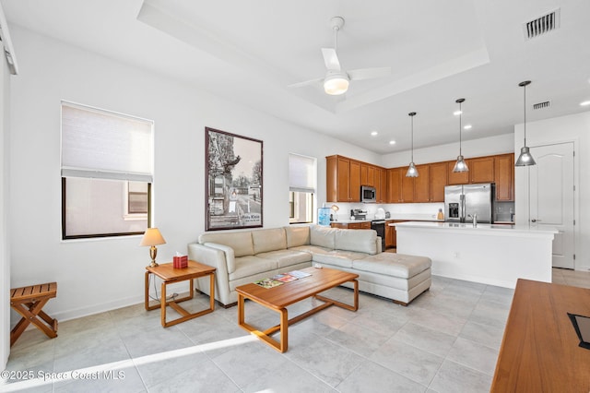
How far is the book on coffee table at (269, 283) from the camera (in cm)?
275.6
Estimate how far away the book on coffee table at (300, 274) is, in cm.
308.1
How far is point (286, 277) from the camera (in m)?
2.937
